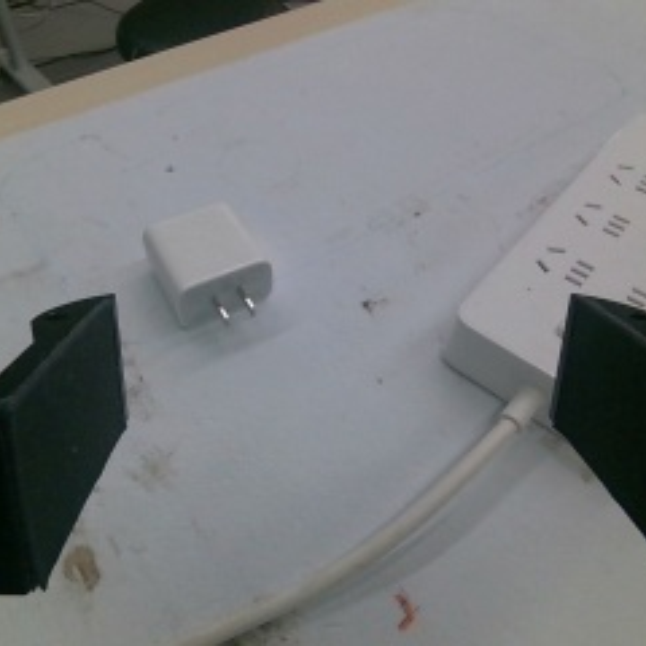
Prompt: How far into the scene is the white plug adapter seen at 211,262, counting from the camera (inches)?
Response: Approx. 10.5 inches.

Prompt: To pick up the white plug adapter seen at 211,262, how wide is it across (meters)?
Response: Approx. 0.048 meters.

